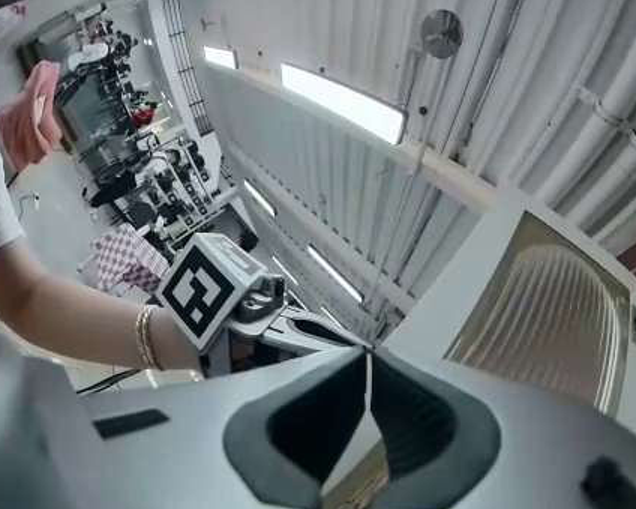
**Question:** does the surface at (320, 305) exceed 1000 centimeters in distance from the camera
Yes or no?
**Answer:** no

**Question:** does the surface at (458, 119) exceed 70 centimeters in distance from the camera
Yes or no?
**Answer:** yes

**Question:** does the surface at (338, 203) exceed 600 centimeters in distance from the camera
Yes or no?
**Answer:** no

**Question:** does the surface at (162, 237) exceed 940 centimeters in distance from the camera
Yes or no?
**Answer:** no

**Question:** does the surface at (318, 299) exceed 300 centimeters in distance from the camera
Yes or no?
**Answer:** yes

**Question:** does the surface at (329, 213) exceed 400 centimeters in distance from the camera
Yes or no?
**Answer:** no

